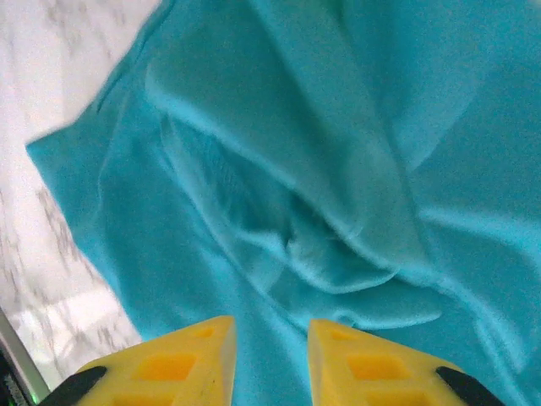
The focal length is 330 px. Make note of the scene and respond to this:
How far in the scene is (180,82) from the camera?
14.8 centimetres

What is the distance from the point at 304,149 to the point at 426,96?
4.8 cm

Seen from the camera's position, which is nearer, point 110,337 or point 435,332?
point 435,332

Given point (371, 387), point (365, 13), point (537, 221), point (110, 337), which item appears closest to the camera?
point (371, 387)

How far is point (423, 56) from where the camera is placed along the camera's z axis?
0.12 metres

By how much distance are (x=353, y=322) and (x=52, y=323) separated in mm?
233

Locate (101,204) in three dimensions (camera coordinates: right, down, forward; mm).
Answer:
(-93, -1, 182)

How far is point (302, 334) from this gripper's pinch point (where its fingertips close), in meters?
0.06

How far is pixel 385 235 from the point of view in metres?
0.12

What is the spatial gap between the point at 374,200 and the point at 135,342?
0.573 feet

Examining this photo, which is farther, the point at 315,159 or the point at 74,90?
the point at 74,90

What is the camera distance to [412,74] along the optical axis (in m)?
0.12

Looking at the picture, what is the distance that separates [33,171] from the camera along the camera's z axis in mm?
254

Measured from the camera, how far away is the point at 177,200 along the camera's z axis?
17.8cm

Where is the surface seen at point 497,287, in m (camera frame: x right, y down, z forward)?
(0.076, 0.027, 0.111)

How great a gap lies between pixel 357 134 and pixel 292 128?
2.7cm

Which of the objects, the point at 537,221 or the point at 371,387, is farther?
the point at 537,221

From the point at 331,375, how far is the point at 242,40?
0.14m

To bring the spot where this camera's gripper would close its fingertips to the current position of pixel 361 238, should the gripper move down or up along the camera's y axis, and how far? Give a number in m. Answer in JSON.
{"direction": "up", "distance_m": 0.025}

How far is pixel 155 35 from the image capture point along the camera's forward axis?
191mm

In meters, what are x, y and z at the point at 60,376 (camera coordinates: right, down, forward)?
(-0.156, 0.127, 0.245)

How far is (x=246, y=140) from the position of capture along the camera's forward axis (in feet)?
0.44

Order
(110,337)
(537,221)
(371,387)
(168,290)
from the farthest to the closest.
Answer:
(110,337) → (168,290) → (537,221) → (371,387)

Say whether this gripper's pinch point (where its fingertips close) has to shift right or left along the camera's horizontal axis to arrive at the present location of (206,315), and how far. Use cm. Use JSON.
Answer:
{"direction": "left", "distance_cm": 3.3}

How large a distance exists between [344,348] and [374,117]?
0.09m

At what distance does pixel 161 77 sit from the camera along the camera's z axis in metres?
0.15

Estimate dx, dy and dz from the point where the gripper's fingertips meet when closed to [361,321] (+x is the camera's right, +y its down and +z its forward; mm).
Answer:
(35, 9, 36)
